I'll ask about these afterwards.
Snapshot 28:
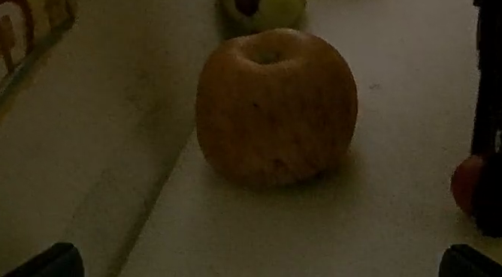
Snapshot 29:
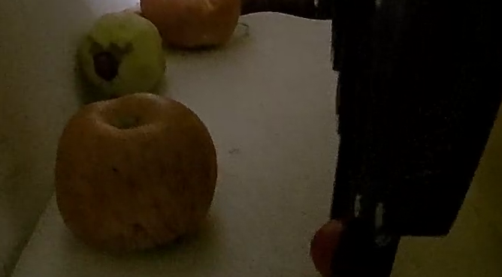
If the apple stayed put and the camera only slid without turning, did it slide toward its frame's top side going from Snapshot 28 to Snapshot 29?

Yes.

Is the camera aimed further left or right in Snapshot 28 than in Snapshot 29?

Left.

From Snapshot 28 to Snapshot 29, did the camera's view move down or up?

Up.

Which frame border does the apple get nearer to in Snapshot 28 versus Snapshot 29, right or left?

Right.

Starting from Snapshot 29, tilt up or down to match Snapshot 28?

Down.

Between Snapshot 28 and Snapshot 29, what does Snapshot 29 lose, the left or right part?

Left.

